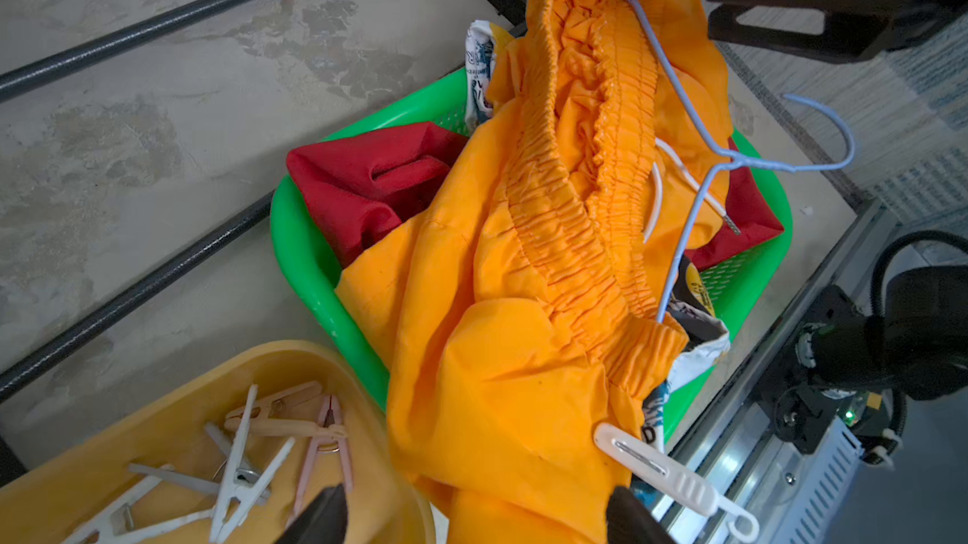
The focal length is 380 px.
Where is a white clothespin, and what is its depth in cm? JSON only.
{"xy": [113, 524], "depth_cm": 21.1}
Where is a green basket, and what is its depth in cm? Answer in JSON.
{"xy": [736, 282], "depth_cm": 28.3}
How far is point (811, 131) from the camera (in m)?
0.534
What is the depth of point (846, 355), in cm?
32.8
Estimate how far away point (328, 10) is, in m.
0.356
